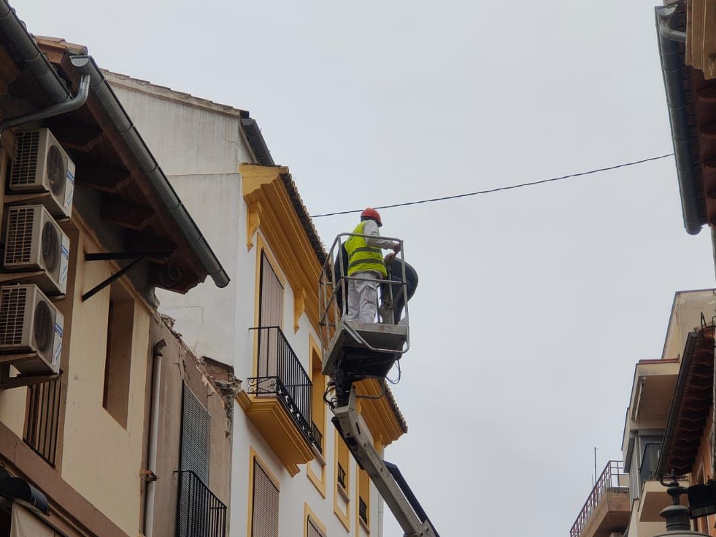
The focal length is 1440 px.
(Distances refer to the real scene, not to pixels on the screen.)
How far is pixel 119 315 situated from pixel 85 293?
5.03 feet

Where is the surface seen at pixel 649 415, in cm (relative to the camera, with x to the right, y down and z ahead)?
(717, 361, 3579)

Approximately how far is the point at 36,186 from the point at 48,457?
2.62m

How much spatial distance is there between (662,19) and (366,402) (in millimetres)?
16131

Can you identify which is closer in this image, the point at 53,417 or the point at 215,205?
the point at 53,417

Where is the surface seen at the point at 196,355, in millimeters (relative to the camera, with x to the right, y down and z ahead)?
(-2261, 1223, 20171)

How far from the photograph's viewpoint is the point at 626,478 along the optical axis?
43899 mm

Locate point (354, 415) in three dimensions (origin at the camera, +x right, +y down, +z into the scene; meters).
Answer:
(-0.03, 1.43, 14.04)

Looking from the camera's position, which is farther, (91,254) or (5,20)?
(91,254)

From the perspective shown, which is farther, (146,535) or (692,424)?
(692,424)

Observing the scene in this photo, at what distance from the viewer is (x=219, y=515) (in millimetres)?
18565

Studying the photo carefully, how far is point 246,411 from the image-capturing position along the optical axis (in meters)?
20.4

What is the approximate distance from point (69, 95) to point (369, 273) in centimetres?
427

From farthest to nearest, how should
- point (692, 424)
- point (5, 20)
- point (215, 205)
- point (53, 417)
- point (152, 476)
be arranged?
1. point (692, 424)
2. point (215, 205)
3. point (152, 476)
4. point (53, 417)
5. point (5, 20)

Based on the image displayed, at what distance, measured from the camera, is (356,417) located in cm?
1406

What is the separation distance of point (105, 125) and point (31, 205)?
5.15 feet

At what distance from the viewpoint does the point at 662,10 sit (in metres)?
14.2

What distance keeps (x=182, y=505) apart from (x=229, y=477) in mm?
2597

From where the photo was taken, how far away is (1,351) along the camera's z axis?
11.6 metres

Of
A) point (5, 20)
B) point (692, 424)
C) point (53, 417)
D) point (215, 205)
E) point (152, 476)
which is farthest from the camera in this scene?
point (692, 424)

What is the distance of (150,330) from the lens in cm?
1653

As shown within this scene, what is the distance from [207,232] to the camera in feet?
68.4

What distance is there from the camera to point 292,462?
22.4 meters
